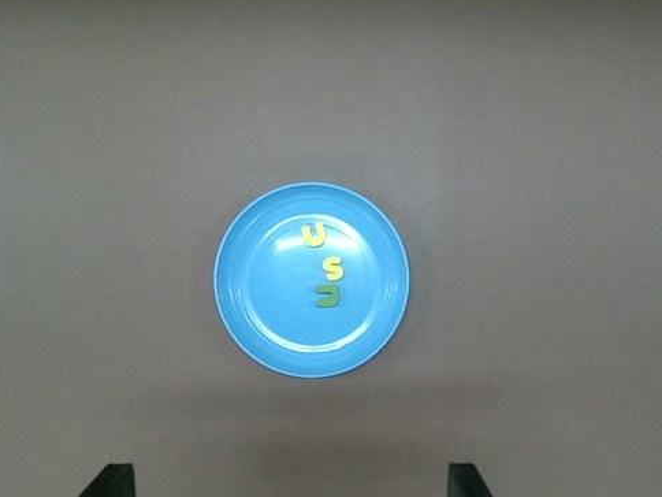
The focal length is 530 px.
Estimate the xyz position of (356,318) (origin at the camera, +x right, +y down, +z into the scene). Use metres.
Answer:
(0.026, 0.073, 0.550)

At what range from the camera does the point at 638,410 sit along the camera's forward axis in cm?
54.5

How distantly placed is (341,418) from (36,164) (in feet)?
1.403

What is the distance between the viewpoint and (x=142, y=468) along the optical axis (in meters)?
0.557

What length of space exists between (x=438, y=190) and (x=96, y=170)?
0.366m

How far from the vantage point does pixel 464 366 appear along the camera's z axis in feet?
1.810

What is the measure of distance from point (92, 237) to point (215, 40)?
24.9 cm

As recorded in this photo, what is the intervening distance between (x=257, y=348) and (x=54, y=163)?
29.9cm

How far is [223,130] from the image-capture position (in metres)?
0.569

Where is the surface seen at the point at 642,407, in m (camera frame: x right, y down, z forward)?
(0.325, 0.166, 0.545)

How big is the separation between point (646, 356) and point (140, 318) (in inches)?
21.08

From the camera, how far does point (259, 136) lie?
1.864 feet

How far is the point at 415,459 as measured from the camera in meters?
0.549

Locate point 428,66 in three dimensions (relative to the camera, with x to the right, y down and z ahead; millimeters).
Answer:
(103, -191, 566)

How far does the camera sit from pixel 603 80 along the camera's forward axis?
0.561 metres

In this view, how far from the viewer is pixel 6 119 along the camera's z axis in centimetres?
57.8

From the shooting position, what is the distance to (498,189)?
559 mm

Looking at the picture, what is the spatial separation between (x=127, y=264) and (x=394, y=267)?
28.4 centimetres
